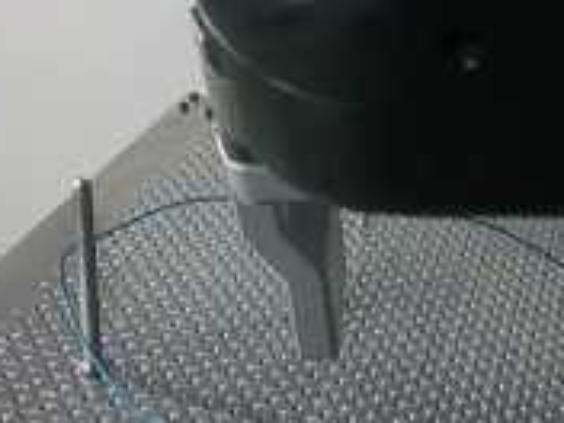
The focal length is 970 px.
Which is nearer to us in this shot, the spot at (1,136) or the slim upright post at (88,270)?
the slim upright post at (88,270)
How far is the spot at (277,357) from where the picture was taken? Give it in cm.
75.8 cm
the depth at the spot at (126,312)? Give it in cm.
79.6 cm
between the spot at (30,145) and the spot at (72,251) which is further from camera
the spot at (30,145)
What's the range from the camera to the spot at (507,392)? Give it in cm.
73.3 cm
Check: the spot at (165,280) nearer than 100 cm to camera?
yes
